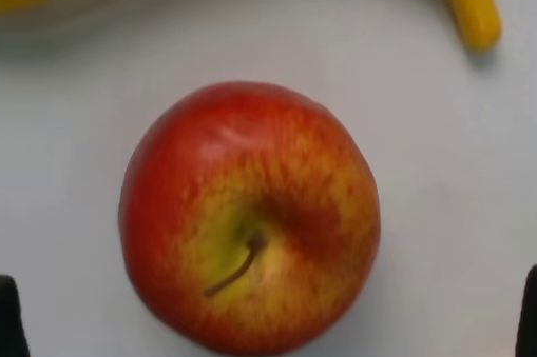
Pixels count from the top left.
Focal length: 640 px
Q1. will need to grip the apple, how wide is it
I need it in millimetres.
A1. About 75 millimetres

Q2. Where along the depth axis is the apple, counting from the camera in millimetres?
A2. About 171 millimetres

